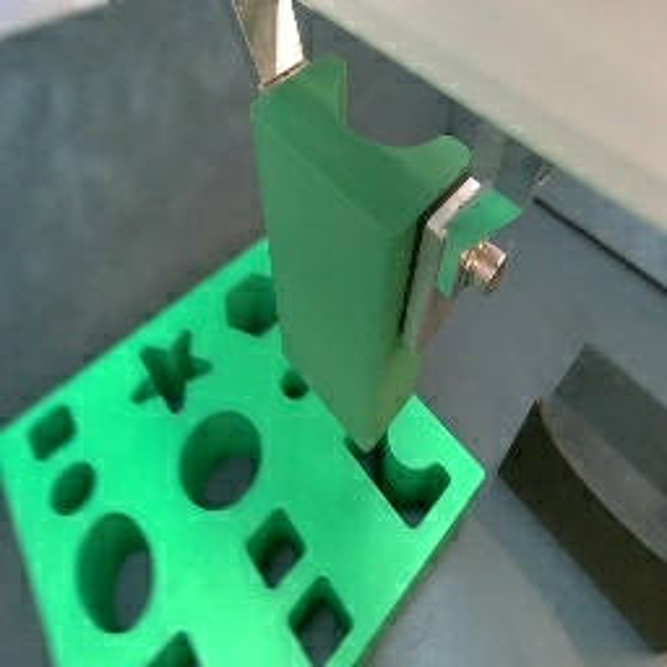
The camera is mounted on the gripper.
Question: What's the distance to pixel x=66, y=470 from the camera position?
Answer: around 260 mm

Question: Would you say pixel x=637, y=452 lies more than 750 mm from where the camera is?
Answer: no

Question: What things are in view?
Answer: A green board with shaped holes, a green block held by a gripper, and a dark block with a curved face on a grey surface.

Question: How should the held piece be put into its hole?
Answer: Line its curved notch up with the matching hole, then lower it straight down gently.

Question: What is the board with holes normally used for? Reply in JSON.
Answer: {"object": "board with shaped holes", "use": "fitting pieces into holes of matching shape"}

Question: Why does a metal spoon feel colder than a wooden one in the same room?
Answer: Metal conducts heat away from your hand faster than wood does.

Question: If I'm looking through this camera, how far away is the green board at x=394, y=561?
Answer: around 231 mm

